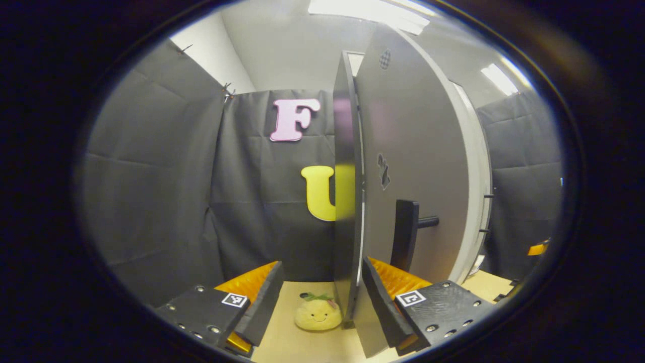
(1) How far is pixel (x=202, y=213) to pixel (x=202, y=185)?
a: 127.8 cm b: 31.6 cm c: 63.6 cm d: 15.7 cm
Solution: d
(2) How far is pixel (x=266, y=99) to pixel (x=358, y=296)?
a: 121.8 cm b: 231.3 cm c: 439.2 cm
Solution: a
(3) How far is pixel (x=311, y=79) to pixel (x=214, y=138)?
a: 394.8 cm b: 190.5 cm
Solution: b
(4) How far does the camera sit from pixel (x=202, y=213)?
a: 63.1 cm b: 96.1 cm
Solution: a
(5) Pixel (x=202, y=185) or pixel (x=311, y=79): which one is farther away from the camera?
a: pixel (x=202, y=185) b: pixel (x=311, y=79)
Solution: b
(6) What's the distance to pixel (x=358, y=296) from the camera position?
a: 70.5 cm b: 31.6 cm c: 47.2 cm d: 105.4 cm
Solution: b
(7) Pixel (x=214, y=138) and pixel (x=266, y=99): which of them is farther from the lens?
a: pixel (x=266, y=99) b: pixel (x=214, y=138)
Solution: a
